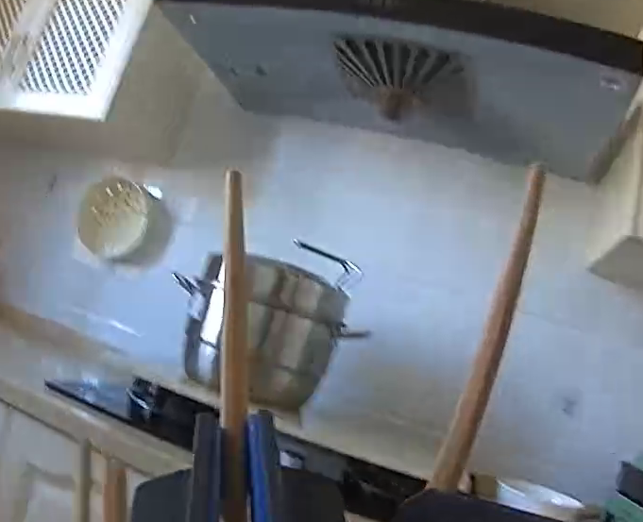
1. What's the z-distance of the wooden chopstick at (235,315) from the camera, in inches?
approximately 5.5 in
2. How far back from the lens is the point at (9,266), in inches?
approximately 61.2 in
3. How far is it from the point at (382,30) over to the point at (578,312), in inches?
approximately 28.4 in
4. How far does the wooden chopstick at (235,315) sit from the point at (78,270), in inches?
approximately 58.9 in
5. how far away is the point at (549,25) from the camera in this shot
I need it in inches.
approximately 32.3 in
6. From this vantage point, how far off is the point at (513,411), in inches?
approximately 46.5 in
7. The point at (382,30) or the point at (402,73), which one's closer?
the point at (382,30)
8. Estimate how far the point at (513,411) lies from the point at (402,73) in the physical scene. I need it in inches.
approximately 28.8 in
